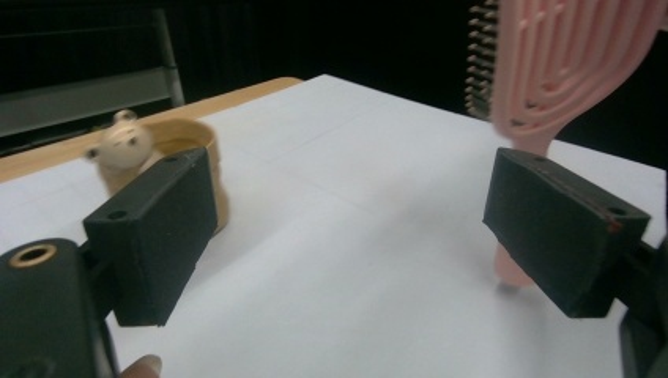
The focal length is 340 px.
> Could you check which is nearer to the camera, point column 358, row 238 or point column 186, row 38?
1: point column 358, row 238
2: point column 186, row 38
1
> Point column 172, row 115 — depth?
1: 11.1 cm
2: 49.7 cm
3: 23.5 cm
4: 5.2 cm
2
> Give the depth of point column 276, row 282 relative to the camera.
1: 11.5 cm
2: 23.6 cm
2
